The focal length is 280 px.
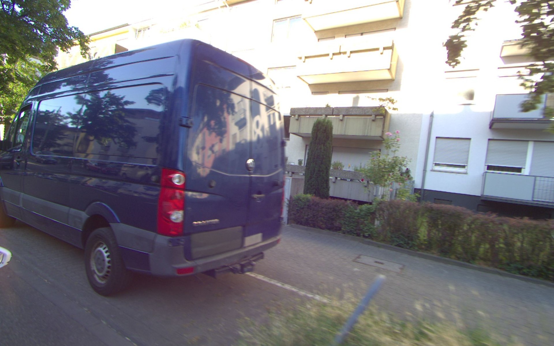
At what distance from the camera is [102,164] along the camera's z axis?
2990 millimetres

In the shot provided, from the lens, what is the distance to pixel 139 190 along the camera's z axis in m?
2.64

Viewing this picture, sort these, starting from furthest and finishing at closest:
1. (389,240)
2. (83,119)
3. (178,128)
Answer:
(389,240) → (83,119) → (178,128)

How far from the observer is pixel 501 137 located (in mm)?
11169

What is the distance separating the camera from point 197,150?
8.44 ft

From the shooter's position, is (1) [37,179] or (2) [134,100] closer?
(2) [134,100]

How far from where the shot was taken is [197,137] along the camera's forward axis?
2.57 m

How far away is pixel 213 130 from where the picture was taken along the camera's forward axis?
107 inches

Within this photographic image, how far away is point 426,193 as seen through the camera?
12.5 meters

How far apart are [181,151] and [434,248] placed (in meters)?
5.72

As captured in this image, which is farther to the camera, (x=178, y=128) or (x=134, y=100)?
(x=134, y=100)

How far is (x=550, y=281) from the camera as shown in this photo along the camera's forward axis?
4.86 meters

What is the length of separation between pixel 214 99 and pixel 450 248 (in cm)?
529

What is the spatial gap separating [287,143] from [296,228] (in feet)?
12.6

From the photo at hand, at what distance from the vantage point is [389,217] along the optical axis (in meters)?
6.14

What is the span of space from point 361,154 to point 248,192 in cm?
1185

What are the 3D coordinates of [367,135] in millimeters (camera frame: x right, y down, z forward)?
(3876, -1871, 12334)

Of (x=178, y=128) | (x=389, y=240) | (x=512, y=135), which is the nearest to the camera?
(x=178, y=128)

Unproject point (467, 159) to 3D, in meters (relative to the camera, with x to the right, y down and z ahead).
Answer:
(7.83, -0.85, 11.82)

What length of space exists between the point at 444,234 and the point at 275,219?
12.3ft

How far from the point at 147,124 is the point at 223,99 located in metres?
0.75

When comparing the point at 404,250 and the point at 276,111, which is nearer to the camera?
the point at 276,111

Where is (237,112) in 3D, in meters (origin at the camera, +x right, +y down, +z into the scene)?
(-0.42, -0.68, 2.96)
